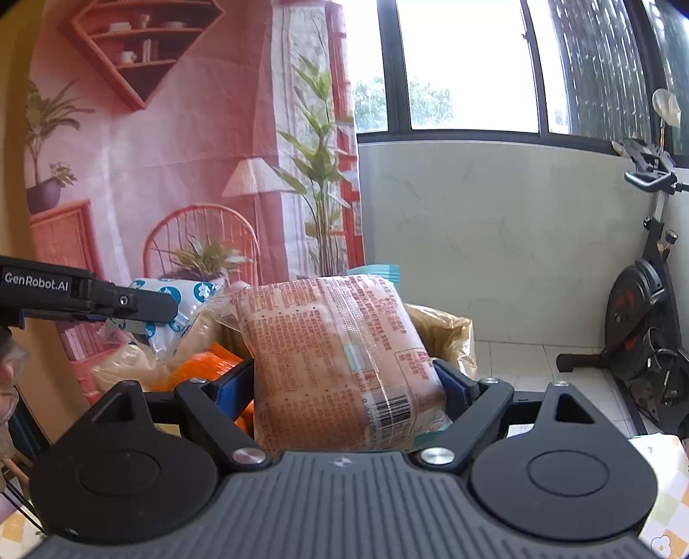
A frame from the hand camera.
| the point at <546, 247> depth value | 1273 mm. |
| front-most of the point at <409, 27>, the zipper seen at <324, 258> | Zipper not found. |
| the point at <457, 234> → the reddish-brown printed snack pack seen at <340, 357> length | 1447 mm. |
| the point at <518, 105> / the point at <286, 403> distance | 1714 mm. |
